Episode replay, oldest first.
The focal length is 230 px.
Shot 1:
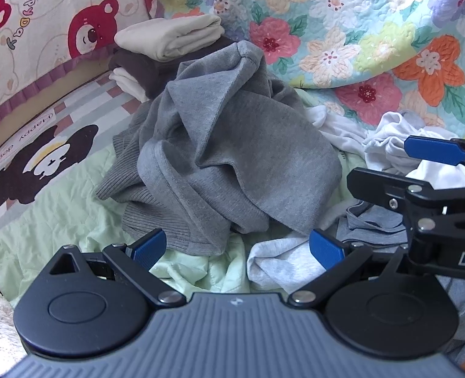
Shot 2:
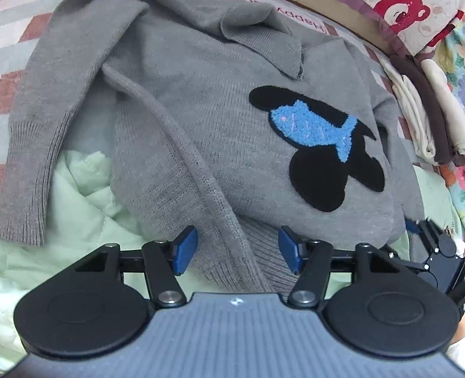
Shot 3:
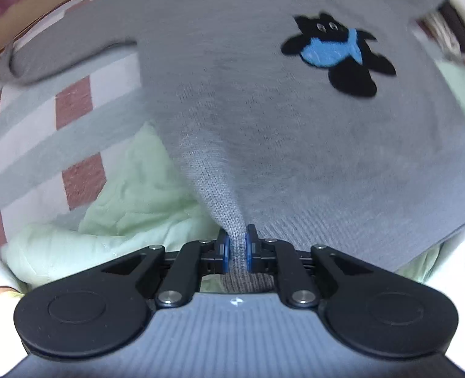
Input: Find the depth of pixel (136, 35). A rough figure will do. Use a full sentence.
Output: From where the picture was taken, pixel (136, 35) is about 278mm away.
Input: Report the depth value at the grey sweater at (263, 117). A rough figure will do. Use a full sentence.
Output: The camera sees the grey sweater at (263, 117) at a depth of 241mm.
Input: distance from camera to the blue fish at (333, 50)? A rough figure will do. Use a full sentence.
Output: As far as I can tell, the blue fish at (333, 50) is 269mm from the camera.
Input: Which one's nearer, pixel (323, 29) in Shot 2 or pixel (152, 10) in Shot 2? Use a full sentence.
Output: Checking pixel (323, 29) in Shot 2 against pixel (152, 10) in Shot 2, the one with less depth is pixel (152, 10) in Shot 2.
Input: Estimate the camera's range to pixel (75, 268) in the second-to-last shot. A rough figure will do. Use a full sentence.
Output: The z-distance from the camera to pixel (75, 268) in the second-to-last shot is 69mm.
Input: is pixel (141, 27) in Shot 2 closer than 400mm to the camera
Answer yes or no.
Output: Yes.
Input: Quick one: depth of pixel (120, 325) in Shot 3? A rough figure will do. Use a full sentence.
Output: The estimated depth of pixel (120, 325) in Shot 3 from the camera is 49mm.
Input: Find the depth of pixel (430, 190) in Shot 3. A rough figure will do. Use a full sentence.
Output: Looking through the camera, pixel (430, 190) in Shot 3 is about 237mm away.
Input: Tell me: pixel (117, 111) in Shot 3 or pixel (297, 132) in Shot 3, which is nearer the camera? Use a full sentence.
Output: From the camera's viewpoint, the closer of pixel (117, 111) in Shot 3 and pixel (297, 132) in Shot 3 is pixel (297, 132) in Shot 3.
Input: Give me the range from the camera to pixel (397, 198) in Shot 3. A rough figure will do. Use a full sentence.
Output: Seen from the camera, pixel (397, 198) in Shot 3 lies at a depth of 232mm.
